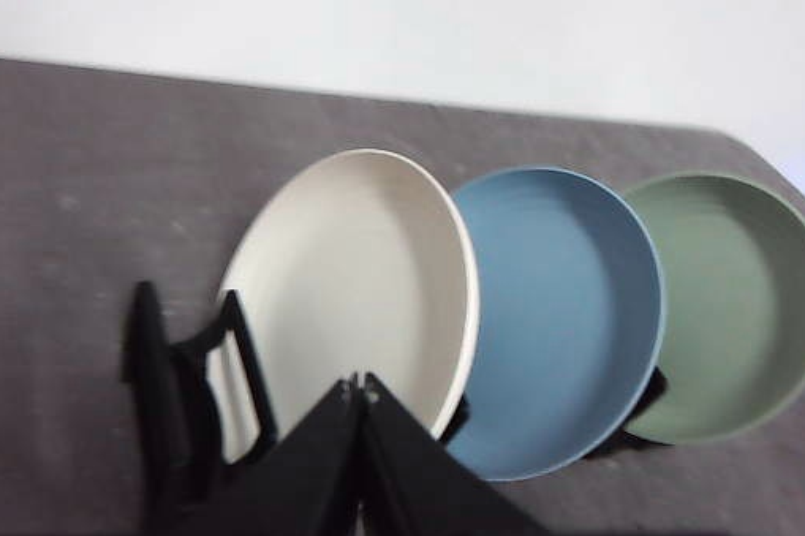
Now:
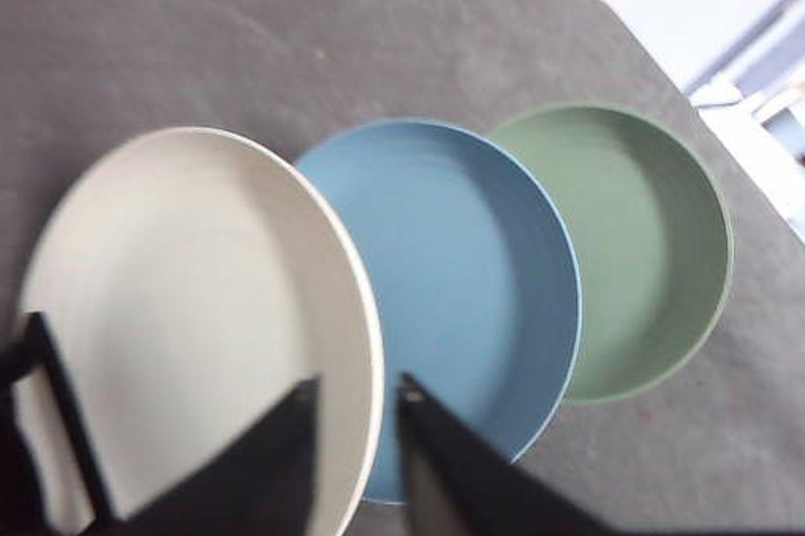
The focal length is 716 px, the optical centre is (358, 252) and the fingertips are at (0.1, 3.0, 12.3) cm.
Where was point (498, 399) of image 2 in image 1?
[597, 398]
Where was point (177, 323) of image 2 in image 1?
[330, 308]
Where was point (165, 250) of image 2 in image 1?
[325, 254]
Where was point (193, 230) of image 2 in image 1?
[347, 235]
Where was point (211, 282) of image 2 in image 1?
[357, 273]
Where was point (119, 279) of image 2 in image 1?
[290, 279]
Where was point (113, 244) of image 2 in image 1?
[288, 253]
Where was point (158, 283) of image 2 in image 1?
[318, 280]
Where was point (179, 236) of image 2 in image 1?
[336, 241]
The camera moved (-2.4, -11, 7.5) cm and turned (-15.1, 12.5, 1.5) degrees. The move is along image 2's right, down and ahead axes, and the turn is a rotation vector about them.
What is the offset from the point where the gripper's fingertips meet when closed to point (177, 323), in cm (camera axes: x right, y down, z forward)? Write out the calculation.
Match in image 1: (330, 308)
Lens distortion: small
Corrected for the turn = (330, 308) rotated by (15.1, -12.5, -1.5) degrees = (166, 118)
Shift in y = 118 − 323 = -205 px
Pixels from centre = 118 − 252 = -134 px
Depth = (focal length × move down − pixels from centre × move ahead) / shift = (716 × (-11) − (-134) × 7.5) / (-205) = (-7876 − (-1005)) / (-205) = -6871 / (-205) = 33.5 cm
Right of the camera = (x − centre x) × depth / focal length = (177 − 358) × 33.5 / 716 = -8.5 cm
Down from the camera = (y − centre y) × depth / focal length = (323 − 252) × 33.5 / 716 = 3.3 cm
Offset = (right, down, depth) − fingertips = (-8.5, 3.3, 33.5) − (0.1, 3.0, 12.3) = (-8.6, 0.3, 21.2) cm
Between the fingers? no
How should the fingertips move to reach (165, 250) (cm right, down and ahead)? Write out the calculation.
Match in image 1: (325, 254)
Lens distortion: small
Corrected for the turn = (325, 254) rotated by (15.1, -12.5, -1.5) degrees = (157, 60)
Shift in y = 60 − 250 = -190 px
Pixels from centre = 60 − 252 = -192 px
Depth = (focal length × move down − pixels from centre × move ahead) / shift = (716 × (-11) − (-192) × 7.5) / (-190) = (-7876 − (-1440)) / (-190) = -6436 / (-190) = 33.9 cm
Right of the camera = (x − centre x) × depth / focal length = (165 − 358) × 33.9 / 716 = -9.1 cm
Down from the camera = (y − centre y) × depth / focal length = (250 − 252) × 33.9 / 716 = -0.1 cm
Offset = (right, down, depth) − fingertips = (-9.1, -0.1, 33.9) − (0.1, 3.0, 12.3) = (-9.2, -3.1, 21.6) cm
Between the fingers? no
